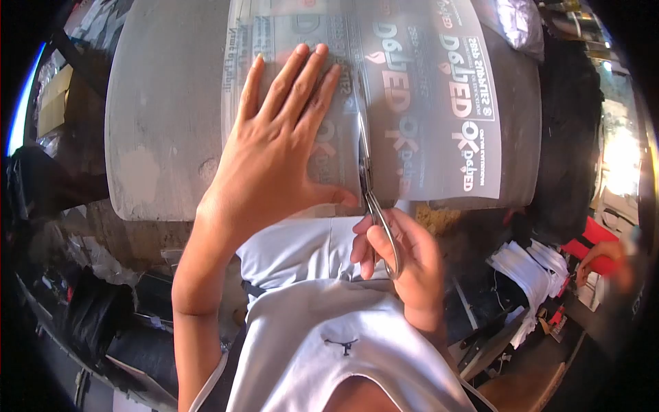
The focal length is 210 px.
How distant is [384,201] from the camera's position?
26.9 centimetres

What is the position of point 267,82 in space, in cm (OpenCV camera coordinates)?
(-6.6, -12.4, 18.9)

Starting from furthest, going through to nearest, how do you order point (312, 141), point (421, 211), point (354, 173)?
point (421, 211) > point (354, 173) > point (312, 141)

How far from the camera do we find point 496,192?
222 mm

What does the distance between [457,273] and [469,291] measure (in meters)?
0.300

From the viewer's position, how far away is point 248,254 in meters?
0.419

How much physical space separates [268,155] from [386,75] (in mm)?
157

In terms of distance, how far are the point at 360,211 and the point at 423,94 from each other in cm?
16.4

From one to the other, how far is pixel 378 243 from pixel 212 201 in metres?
0.157

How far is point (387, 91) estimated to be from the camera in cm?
20.7

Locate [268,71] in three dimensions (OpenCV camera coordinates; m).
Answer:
(-0.065, -0.137, 0.186)

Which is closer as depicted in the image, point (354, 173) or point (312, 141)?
point (312, 141)

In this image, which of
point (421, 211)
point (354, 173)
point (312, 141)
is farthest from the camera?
point (421, 211)

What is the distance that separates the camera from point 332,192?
8.80 inches

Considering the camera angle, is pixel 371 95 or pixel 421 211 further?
pixel 421 211

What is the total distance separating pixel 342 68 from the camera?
0.202 meters

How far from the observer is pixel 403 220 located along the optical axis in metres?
0.220

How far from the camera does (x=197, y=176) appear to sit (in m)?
0.202

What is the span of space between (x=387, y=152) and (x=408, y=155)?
2.5cm

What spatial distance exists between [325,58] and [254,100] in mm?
86

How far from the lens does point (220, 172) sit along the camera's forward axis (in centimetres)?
16.9

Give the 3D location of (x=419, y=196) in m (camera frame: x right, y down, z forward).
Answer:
(0.112, -0.007, 0.252)
